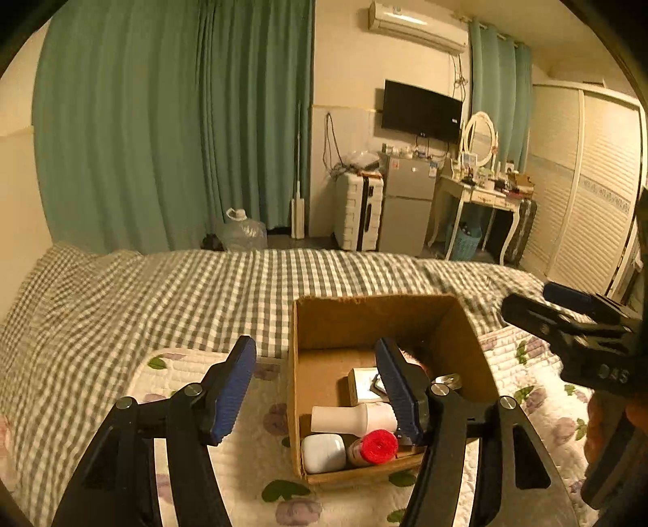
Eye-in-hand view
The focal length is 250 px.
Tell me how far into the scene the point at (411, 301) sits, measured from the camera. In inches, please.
11.5 in.
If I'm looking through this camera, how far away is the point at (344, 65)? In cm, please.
142.9 cm.
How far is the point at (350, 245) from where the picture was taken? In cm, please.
182.5 cm.
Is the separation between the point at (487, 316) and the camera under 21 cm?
No.
